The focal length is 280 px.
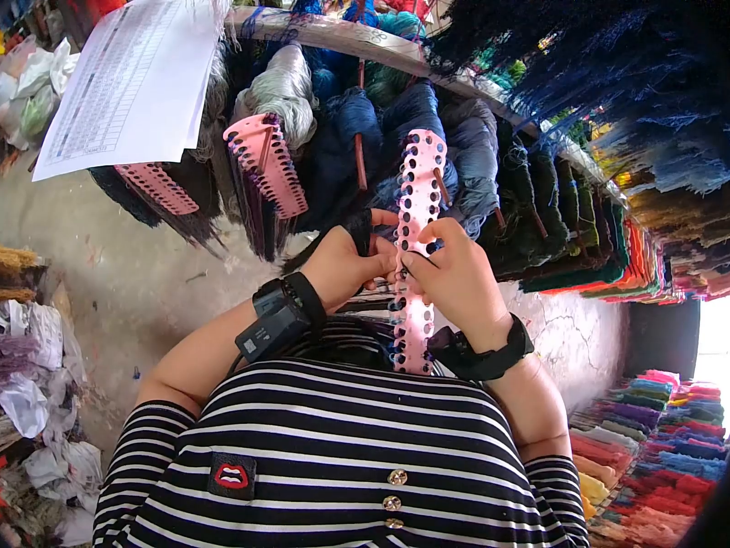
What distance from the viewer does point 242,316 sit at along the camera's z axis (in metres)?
0.265

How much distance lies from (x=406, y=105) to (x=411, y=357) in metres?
0.342

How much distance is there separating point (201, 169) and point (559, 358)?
2.873m

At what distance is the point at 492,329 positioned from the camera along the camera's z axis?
242 mm

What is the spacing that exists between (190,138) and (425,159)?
10.08 inches

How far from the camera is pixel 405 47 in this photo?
302mm

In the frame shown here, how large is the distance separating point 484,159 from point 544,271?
556 millimetres

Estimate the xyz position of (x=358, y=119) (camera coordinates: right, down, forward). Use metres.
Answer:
(-0.005, -0.177, 0.288)

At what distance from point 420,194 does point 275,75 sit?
222 millimetres

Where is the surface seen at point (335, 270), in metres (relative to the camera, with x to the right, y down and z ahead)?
(-0.030, -0.003, 0.278)

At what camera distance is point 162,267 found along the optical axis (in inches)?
43.02

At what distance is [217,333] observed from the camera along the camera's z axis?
0.844 ft

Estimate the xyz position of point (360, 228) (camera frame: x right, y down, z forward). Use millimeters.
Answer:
(-5, -50, 303)

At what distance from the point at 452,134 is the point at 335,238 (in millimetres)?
262

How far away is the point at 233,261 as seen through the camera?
4.038ft

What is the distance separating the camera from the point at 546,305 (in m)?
2.008

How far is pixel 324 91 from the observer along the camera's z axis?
0.387 m

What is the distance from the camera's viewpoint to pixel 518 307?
194.0 centimetres
